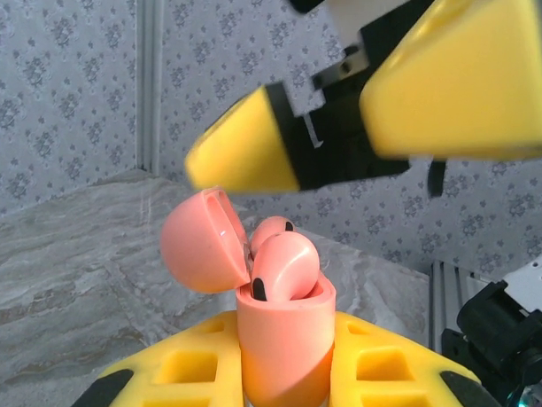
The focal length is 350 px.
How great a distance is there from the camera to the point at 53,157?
2.239 feet

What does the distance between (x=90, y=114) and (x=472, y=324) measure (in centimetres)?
76.7

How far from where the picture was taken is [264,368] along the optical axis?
0.07 metres

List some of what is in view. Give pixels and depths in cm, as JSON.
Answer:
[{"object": "case", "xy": [284, 341], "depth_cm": 6.5}]

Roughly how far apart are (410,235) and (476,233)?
0.405ft

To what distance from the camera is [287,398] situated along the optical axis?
0.222 feet

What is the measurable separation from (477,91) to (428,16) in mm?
30

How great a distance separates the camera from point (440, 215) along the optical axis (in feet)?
2.23

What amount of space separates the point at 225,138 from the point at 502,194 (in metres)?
0.64

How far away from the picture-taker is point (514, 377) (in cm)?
35.9

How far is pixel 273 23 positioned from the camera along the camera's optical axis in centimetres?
68.4

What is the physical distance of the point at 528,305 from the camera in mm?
348

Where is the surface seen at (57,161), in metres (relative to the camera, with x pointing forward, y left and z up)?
(0.691, 0.422, 0.082)

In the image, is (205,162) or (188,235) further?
(205,162)

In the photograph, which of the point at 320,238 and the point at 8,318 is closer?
the point at 8,318

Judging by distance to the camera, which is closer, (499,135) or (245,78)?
(499,135)

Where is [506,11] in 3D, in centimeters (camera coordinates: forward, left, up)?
(6.6, -4.6, 3.8)

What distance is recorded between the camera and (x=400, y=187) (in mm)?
694
